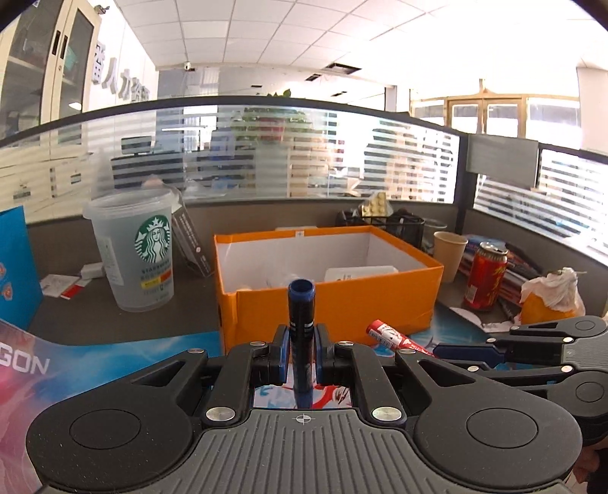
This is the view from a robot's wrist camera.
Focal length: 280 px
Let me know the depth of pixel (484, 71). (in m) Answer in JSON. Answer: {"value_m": 2.908}
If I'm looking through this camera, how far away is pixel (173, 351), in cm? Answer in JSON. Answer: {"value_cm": 32.1}
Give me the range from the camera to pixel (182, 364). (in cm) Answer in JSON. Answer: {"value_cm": 8.3}
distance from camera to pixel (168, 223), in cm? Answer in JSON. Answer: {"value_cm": 39.9}
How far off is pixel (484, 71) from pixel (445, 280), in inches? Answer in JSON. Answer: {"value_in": 176.1}
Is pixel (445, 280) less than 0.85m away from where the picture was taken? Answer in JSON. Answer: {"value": true}
